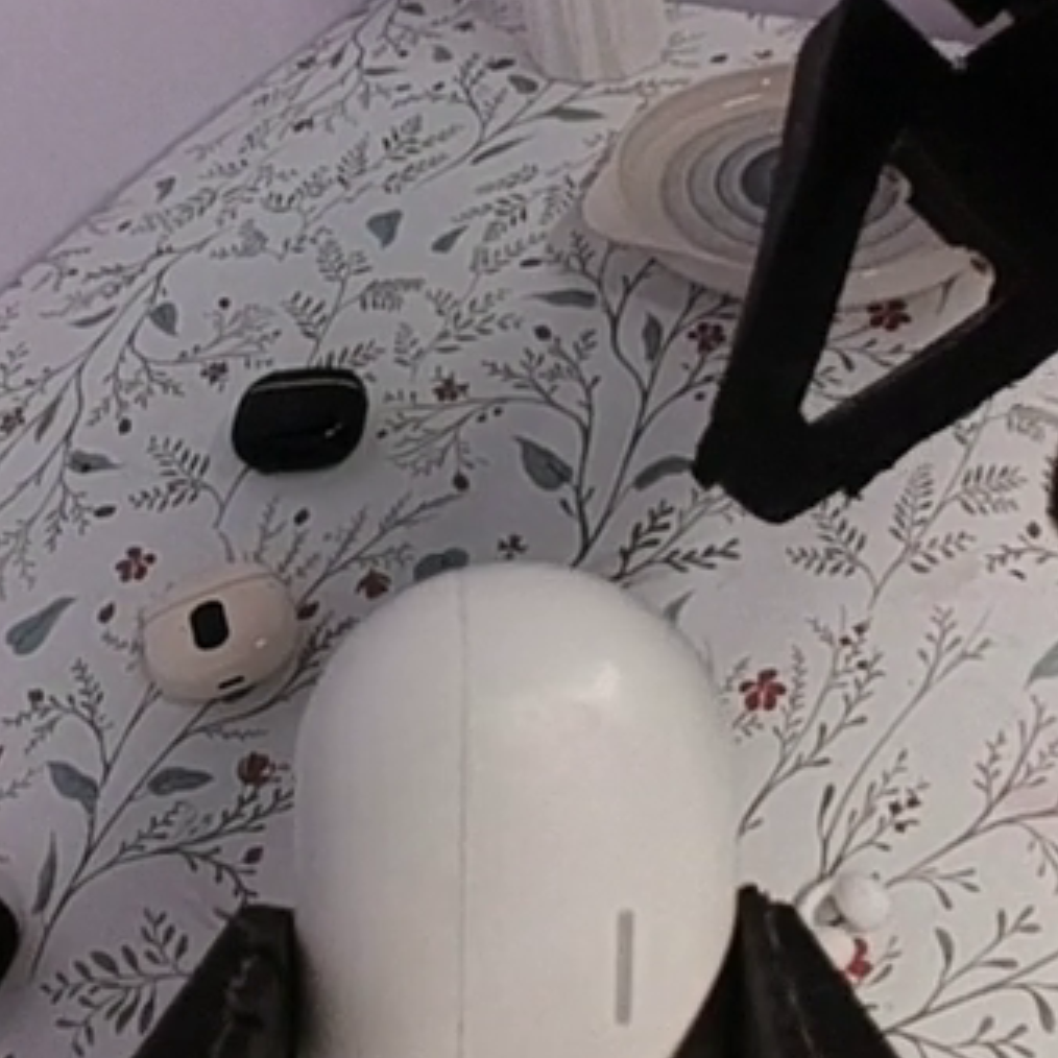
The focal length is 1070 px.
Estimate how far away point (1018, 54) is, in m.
0.150
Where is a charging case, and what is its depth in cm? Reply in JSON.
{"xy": [514, 796], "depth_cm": 7.9}
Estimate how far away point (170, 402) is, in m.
0.455
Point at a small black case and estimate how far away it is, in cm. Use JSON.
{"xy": [302, 421], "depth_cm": 40.3}
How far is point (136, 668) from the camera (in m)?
0.355
